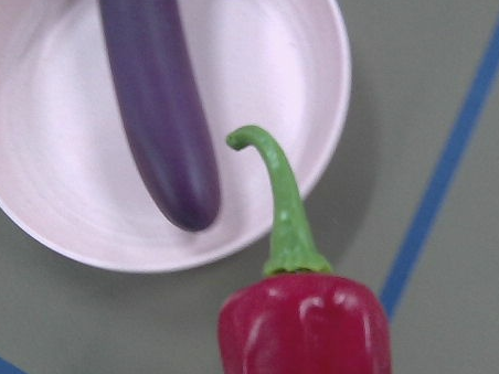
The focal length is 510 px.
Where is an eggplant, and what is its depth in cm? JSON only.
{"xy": [165, 124], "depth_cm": 24.6}
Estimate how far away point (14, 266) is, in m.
0.272
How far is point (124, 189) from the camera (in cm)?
27.5
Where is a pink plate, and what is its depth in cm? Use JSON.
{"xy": [266, 32], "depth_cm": 28.4}
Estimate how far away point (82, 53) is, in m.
0.289
